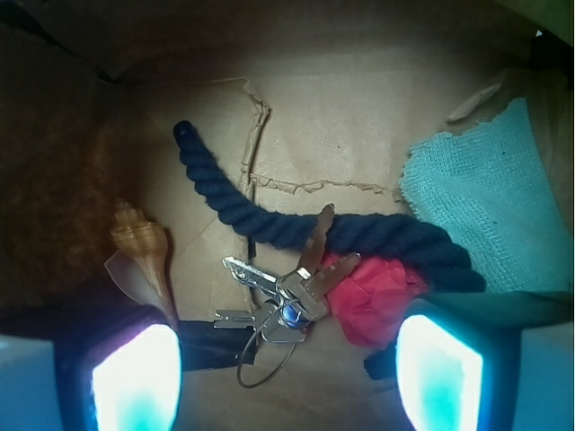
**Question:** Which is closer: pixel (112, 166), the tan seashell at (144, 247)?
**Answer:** The tan seashell at (144, 247).

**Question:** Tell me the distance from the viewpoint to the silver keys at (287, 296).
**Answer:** 5.9 in.

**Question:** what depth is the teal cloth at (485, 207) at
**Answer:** 5.5 in.

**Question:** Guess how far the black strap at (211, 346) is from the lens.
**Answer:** 6.5 in.

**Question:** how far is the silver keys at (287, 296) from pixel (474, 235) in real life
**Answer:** 3.7 in.

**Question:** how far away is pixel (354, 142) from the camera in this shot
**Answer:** 6.3 in.

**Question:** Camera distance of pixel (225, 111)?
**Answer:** 6.7 in.

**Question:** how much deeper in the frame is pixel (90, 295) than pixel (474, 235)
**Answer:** 1.7 in.

